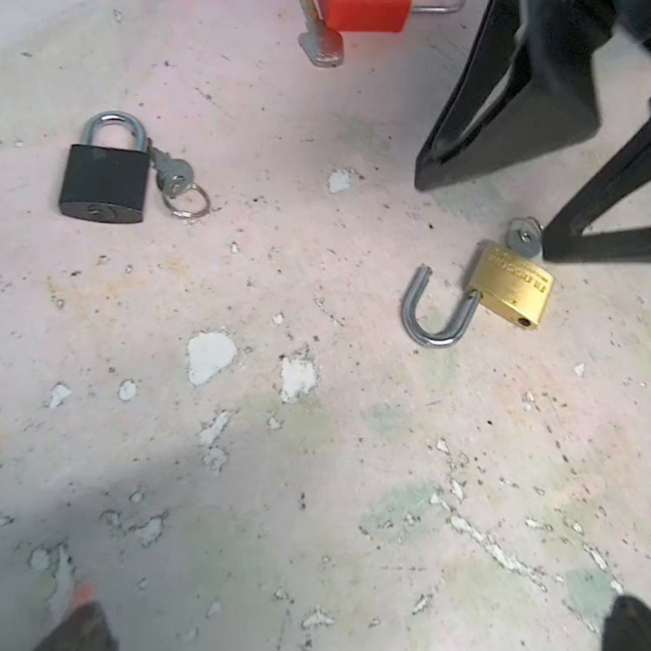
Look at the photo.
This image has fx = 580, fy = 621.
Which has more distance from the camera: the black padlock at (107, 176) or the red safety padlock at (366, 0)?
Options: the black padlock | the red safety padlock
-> the red safety padlock
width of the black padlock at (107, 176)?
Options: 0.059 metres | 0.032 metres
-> 0.032 metres
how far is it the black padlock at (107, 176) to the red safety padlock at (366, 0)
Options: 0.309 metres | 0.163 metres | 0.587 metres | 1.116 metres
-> 0.163 metres
